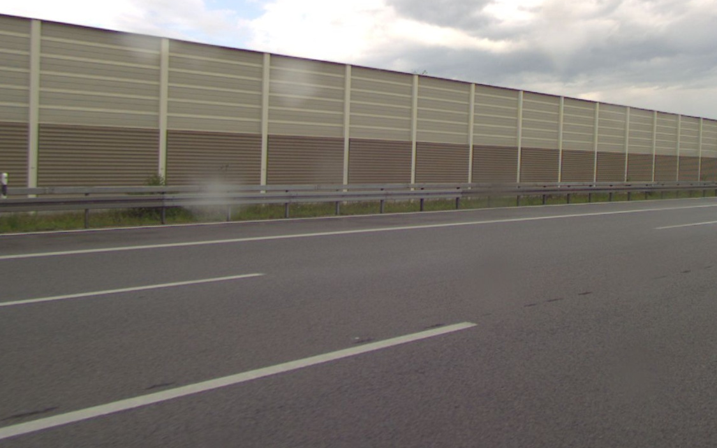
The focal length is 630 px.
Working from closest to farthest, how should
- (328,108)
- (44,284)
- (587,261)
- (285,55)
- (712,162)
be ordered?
(44,284)
(587,261)
(285,55)
(328,108)
(712,162)

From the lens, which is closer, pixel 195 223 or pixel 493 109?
pixel 195 223

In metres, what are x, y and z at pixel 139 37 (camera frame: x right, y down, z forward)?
(-7.27, -5.93, 20.63)

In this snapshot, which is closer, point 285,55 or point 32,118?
point 32,118

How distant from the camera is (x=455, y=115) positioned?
30714 millimetres

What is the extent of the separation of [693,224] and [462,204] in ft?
31.5

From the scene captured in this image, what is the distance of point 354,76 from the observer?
26567mm

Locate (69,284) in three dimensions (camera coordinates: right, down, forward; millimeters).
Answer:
(-3658, 726, 8138)

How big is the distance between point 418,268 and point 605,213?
47.1 ft

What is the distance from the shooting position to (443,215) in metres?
20.1

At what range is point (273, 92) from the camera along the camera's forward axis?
79.0ft

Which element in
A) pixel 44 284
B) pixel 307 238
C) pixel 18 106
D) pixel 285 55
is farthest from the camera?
pixel 285 55

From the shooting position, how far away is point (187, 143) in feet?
71.7

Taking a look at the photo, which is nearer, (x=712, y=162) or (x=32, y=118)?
(x=32, y=118)

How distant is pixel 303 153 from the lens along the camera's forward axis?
25.0 m

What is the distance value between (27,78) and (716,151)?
167 feet

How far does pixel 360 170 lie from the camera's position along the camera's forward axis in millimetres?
26999

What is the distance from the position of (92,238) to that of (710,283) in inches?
443

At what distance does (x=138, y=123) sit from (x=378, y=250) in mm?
12602

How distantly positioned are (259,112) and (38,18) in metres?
8.01

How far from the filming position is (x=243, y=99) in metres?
23.3

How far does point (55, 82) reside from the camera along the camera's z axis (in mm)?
19213

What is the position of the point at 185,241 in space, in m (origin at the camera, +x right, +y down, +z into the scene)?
(-3.49, 0.33, 12.86)
